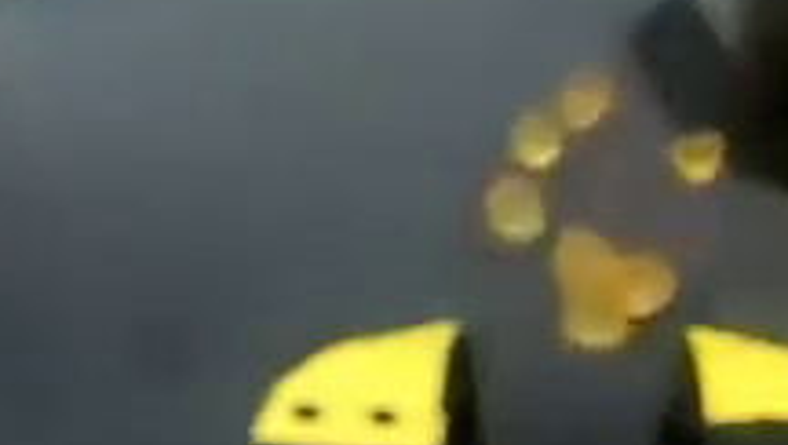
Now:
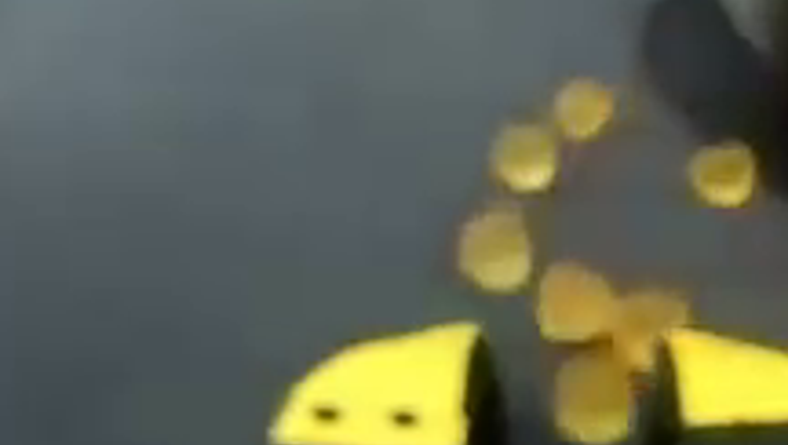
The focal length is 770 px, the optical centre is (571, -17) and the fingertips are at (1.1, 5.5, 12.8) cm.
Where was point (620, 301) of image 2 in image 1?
[620, 260]
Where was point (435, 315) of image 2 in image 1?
[431, 302]
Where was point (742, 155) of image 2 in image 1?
[714, 139]
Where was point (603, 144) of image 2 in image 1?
[600, 131]
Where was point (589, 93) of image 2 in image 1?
[587, 88]
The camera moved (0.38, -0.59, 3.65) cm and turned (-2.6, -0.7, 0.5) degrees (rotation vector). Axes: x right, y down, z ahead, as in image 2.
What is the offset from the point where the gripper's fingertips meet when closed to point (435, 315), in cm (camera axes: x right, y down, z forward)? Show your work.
Same point in image 1: (431, 302)
Lens distortion: too large to triangulate
Depth by eye ≈ 13.4 cm
Right of the camera ≈ -2.6 cm
Down from the camera ≈ 6.3 cm
Offset = (right, down, depth) − fingertips = (-2.6, 6.3, 13.4) − (1.1, 5.5, 12.8) = (-3.7, 0.8, 0.6) cm
Between the fingers? maybe
